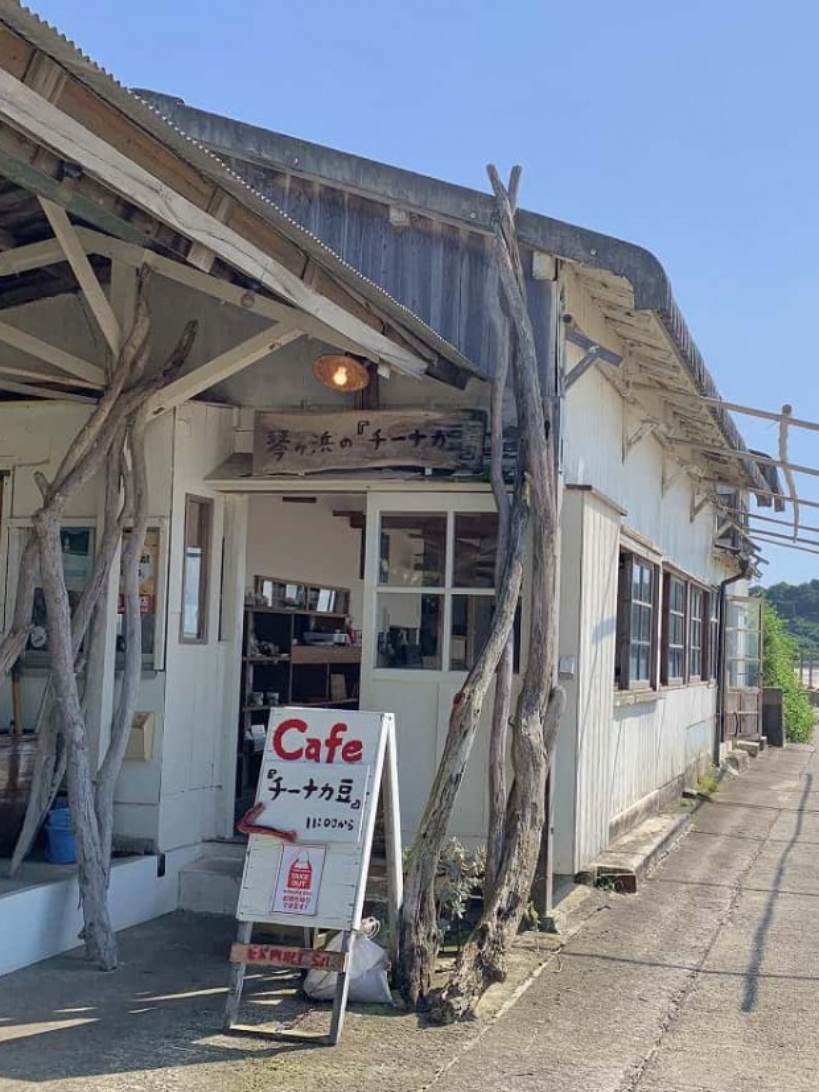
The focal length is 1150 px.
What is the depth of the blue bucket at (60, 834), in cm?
629.7
